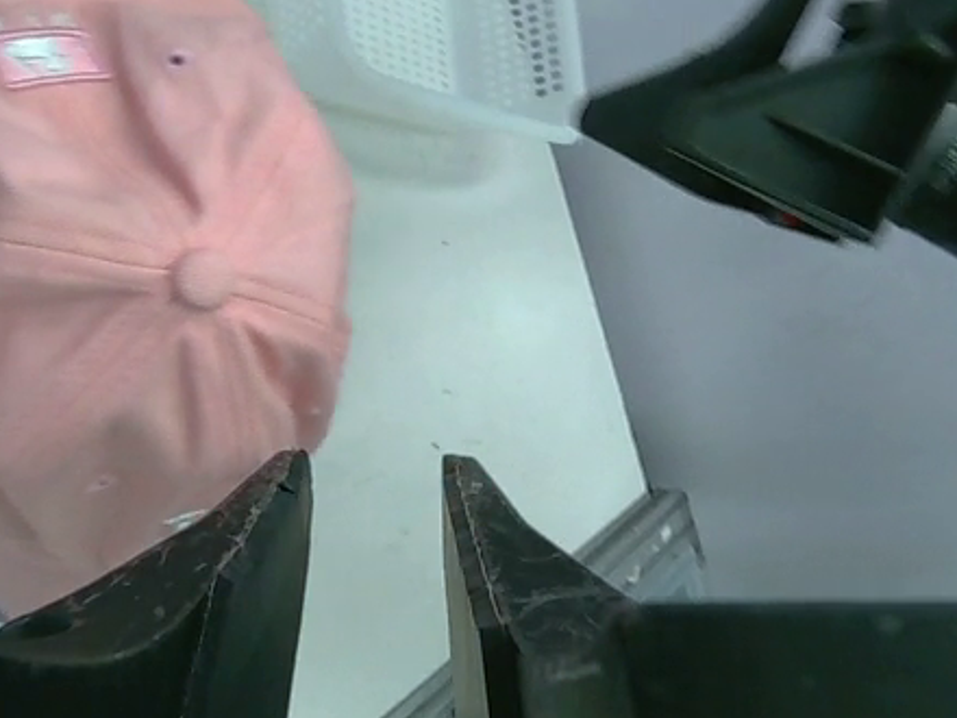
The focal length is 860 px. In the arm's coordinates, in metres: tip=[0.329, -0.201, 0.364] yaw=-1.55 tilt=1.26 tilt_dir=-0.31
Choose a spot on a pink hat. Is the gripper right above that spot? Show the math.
Pink hat: at (38, 207)
Spot straight below the gripper: (84, 512)
Error right in the picture: about -0.037 m
Error up in the picture: about 0.063 m
Picture right, in the arm's axes = (cos(yaw), sin(yaw)) = (cos(-1.55), sin(-1.55)) = (0.021, -1.000)
Picture up, in the arm's axes = (-sin(yaw), cos(yaw)) = (1.000, 0.021)
Move = error right * picture right + error up * picture up = -0.037 * (0.021, -1.000) + 0.063 * (1.000, 0.021) = (0.062, 0.038) m
Goal = tip + move = (0.329, -0.201) + (0.062, 0.038) = (0.391, -0.163) m
Length of the move = sqrt(0.062^2 + 0.038^2) = 0.073 m
Lined up (within 0.02 m)? 0.073 >= 0.02, so no
